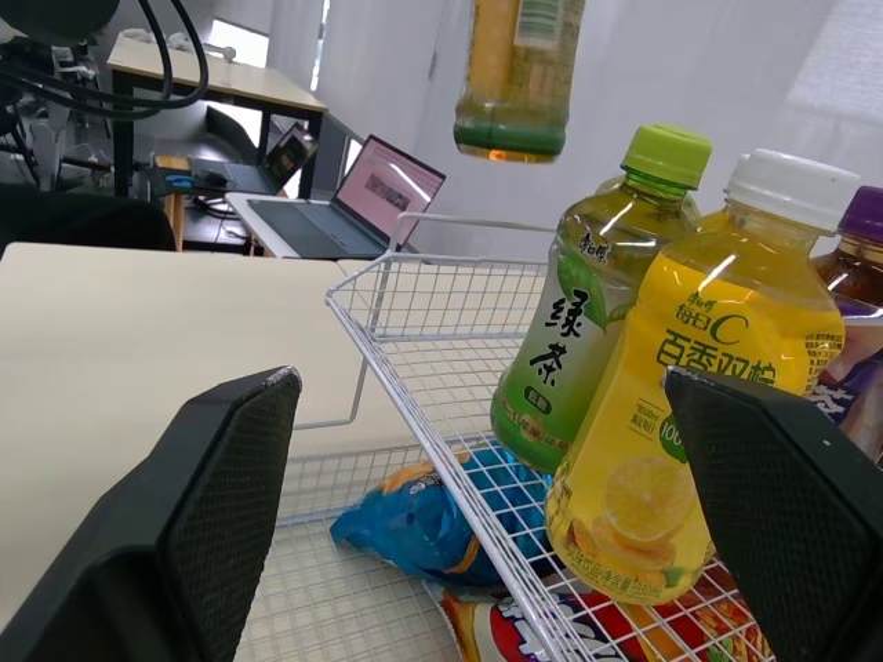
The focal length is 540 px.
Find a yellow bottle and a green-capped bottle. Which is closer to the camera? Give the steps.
Yellow bottle: pixel (734, 302), depth ≈ 14.6 cm
Green-capped bottle: pixel (614, 231), depth ≈ 20.8 cm
Comparison: 14.6 < 20.8
Closer: yellow bottle
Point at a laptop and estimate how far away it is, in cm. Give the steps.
Position in the image: (388, 182)
Opposite edges: (287, 243), (428, 166)
Size in pixels = sqrt((428 - 287)^2 + (243 - 166)^2) = 161 px
Physical size ≈ 35.9 cm
Depth = focal length * physical size / size in pixels = 540 * 35.9 / 161 = 120.4 cm
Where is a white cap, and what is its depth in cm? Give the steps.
Position in the image: (807, 192)
Opposite edges: (737, 167), (846, 206)
Size in pixels = sqrt((846 - 737)^2 + (206 - 167)^2) = 116 px
Physical size ≈ 3.0 cm
Depth = focal length * physical size / size in pixels = 540 * 3.0 / 116 = 14.0 cm
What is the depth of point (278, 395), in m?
0.09
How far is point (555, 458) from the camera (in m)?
0.24
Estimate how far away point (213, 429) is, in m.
0.07
